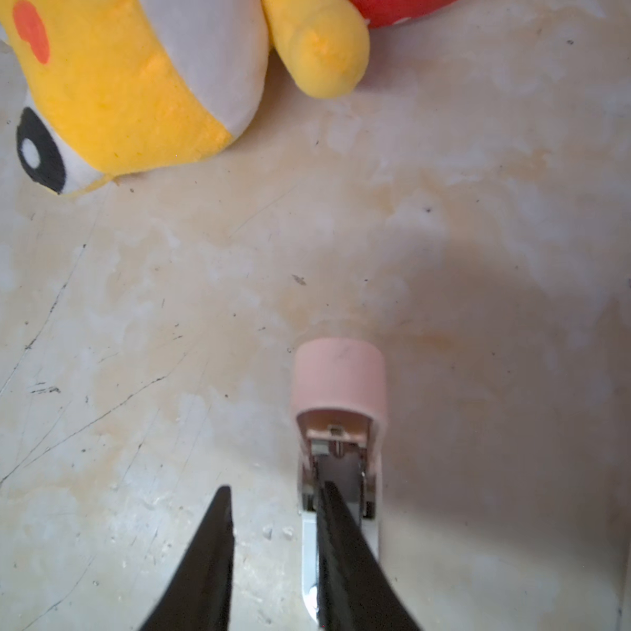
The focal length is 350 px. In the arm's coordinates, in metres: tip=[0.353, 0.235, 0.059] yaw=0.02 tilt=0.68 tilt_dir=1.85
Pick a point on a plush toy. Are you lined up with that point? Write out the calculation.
Plush toy: at (144, 75)
Where the gripper would land, going straight down: (293, 466)
Offset right in the picture ≈ -0.034 m
Offset up in the picture ≈ 0.116 m
Picture right, in the arm's axes = (cos(yaw), sin(yaw)) = (cos(0.02), sin(0.02)) = (1.000, 0.020)
Picture up, in the arm's axes = (-sin(yaw), cos(yaw)) = (-0.020, 1.000)
Move = offset right × picture right + offset up × picture up = -0.034 × (1.000, 0.020) + 0.116 × (-0.020, 1.000) = (-0.036, 0.115) m
Target = tip + move = (0.353, 0.235) + (-0.036, 0.115) = (0.317, 0.350) m
Length of the move = √((-0.036)² + 0.115²) = 0.121 m
Lined up (within 0.02 m)? 0.121 ≥ 0.02, so no
